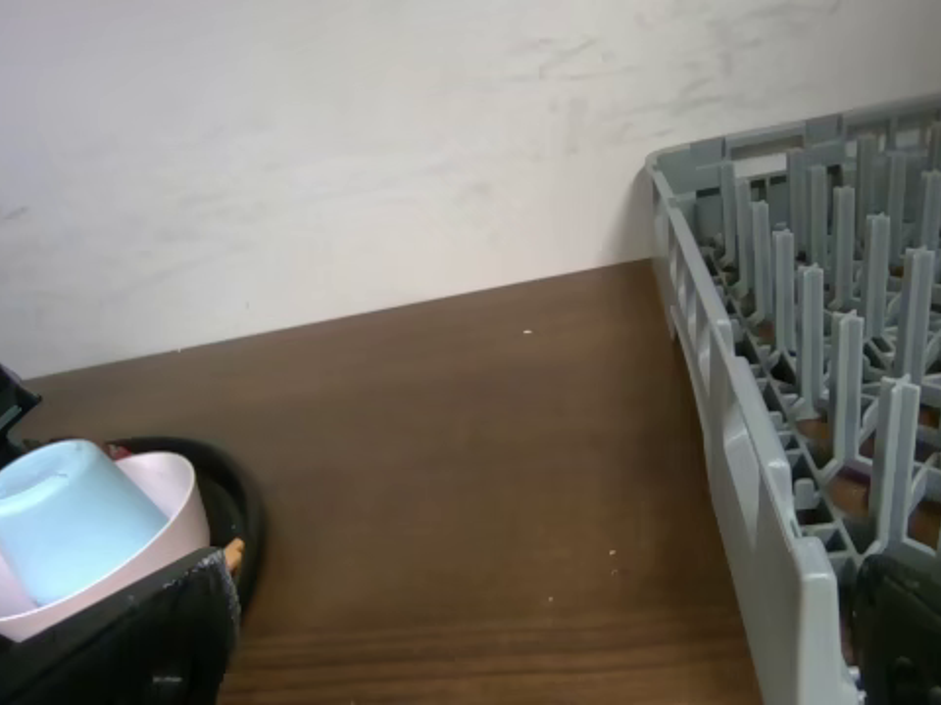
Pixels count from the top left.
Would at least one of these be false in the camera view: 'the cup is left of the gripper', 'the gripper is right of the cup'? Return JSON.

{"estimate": "no"}

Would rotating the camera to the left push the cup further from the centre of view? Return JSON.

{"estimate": "no"}

